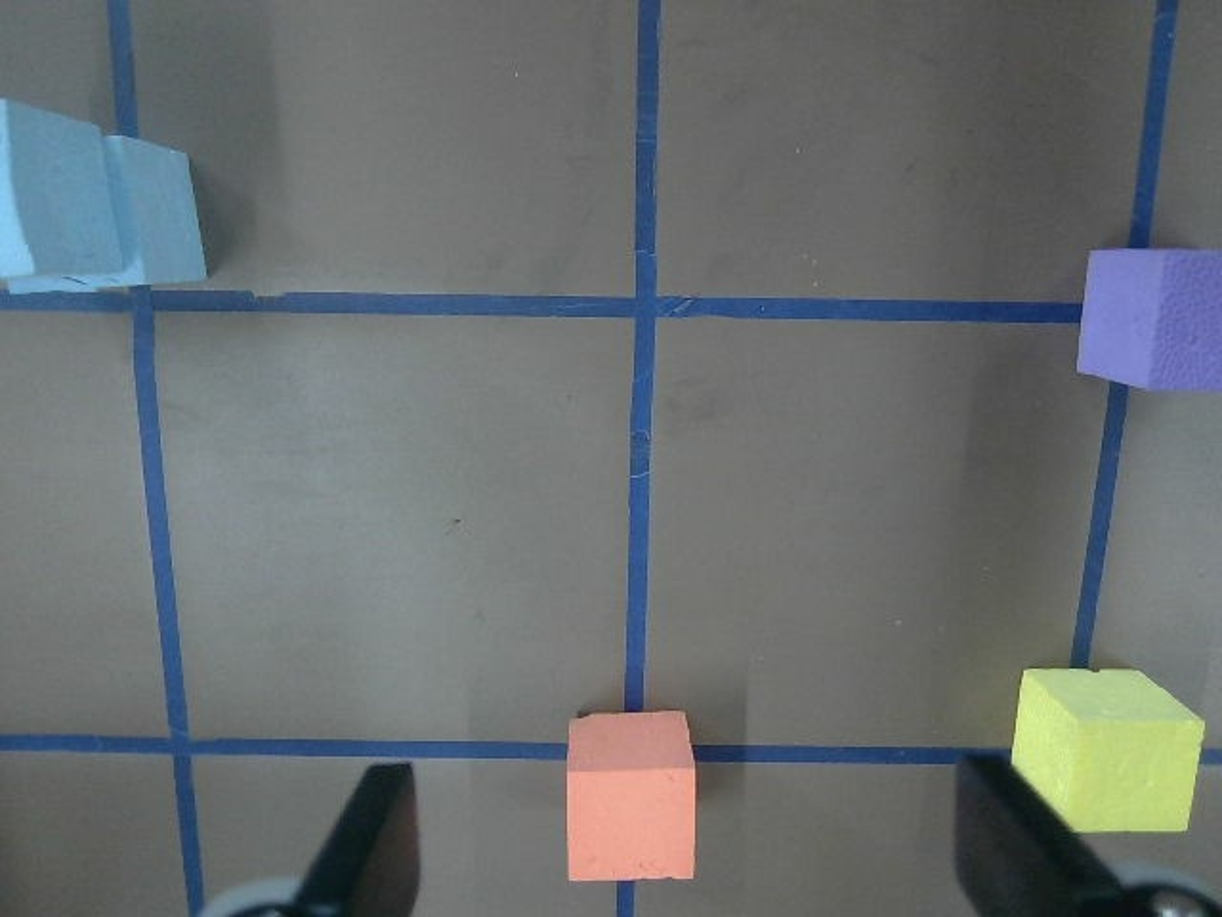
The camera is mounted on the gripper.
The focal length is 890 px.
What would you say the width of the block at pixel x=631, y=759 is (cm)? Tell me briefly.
It measures about 6 cm.

